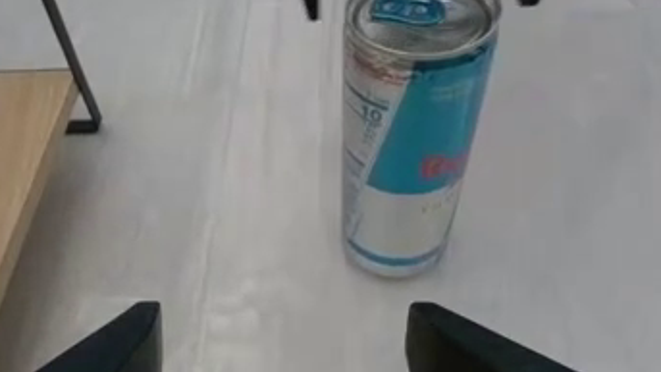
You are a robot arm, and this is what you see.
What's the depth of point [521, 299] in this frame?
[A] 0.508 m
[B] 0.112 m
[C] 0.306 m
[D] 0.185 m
[C] 0.306 m
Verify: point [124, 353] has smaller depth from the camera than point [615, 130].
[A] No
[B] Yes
[B] Yes
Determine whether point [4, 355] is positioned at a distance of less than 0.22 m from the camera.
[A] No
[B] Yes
[A] No
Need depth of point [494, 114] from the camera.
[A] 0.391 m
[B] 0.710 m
[A] 0.391 m
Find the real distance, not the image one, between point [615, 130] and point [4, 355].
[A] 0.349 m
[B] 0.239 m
[A] 0.349 m
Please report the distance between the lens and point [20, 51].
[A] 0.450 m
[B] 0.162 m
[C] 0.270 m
[A] 0.450 m
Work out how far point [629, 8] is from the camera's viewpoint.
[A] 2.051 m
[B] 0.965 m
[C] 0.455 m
[C] 0.455 m
